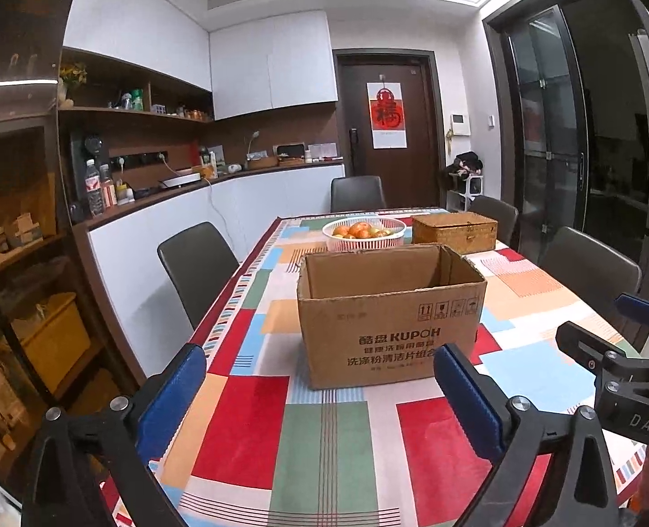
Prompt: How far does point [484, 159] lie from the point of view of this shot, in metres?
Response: About 2.021 m from the camera.

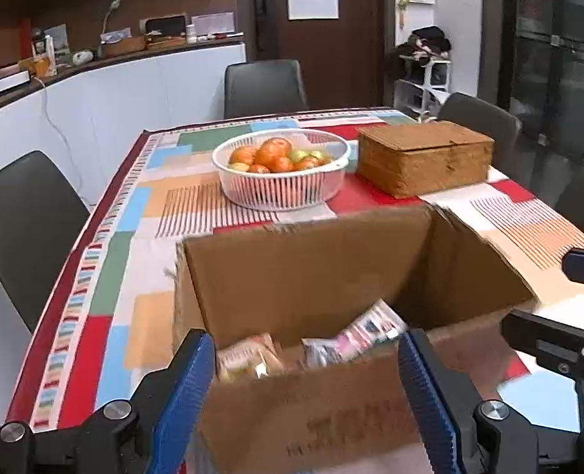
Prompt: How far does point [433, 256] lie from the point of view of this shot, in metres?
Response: About 0.351 m from the camera.

